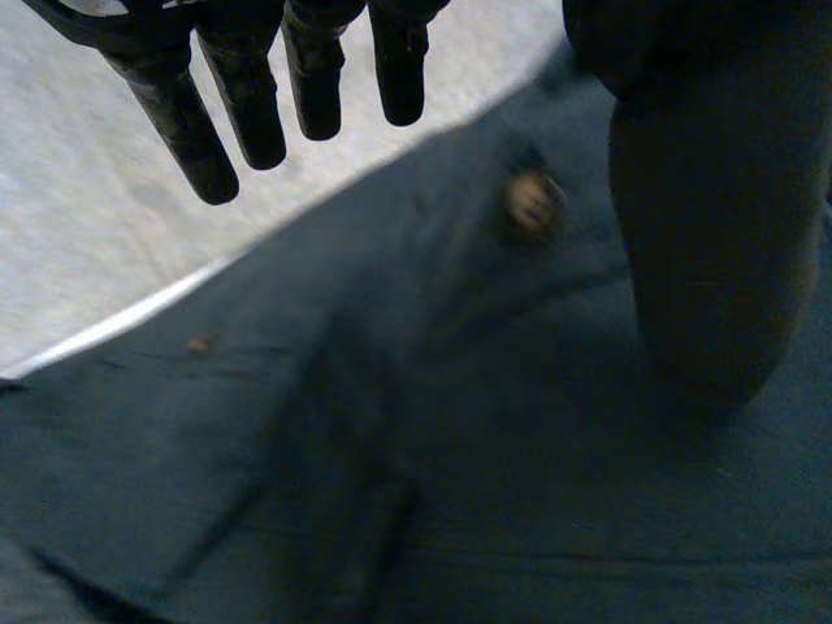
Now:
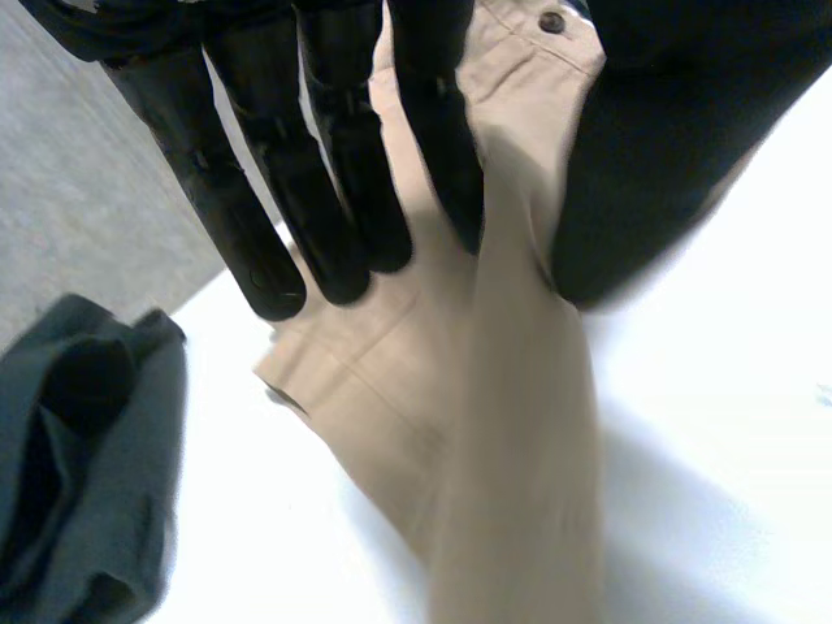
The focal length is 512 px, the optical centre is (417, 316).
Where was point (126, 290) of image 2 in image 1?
[40, 295]
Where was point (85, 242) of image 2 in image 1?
[4, 235]
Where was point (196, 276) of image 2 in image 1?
[125, 294]
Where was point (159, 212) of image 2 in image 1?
[100, 220]
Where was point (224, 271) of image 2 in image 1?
[158, 295]
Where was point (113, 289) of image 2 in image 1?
[25, 291]
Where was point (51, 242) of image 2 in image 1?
out of view
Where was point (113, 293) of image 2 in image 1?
[24, 295]
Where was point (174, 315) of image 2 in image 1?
[89, 333]
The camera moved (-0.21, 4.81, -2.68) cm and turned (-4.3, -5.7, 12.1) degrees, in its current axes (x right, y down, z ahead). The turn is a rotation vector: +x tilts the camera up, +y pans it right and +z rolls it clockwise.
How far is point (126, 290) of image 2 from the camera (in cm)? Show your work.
In image 1: (40, 295)
Lens distortion: small
Corrected for the turn = (40, 295) rotated by (4.3, 5.7, -12.1) degrees = (113, 329)
Disparity in y = 329 − 290 = 39 px
Pixels from centre = 329 − 316 = 13 px
Depth = (focal length × move down − pixels from centre × move ahead) ÷ disparity = (512 × 4.81 − 13 × (-2.68)) ÷ 39 = (2462.72 − (-34.84)) ÷ 39 = 2497.56 ÷ 39 = 64.0 cm
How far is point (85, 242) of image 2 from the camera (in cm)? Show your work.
In image 1: (4, 235)
Lens distortion: small
Corrected for the turn = (4, 235) rotated by (4.3, 5.7, -12.1) degrees = (68, 281)
Disparity in y = 281 − 242 = 39 px
Pixels from centre = 281 − 316 = -35 px
Depth = (focal length × move down − pixels from centre × move ahead) ÷ disparity = (512 × 4.81 − (-35) × (-2.68)) ÷ 39 = (2462.72 − 93.8) ÷ 39 = 2368.92 ÷ 39 = 60.7 cm
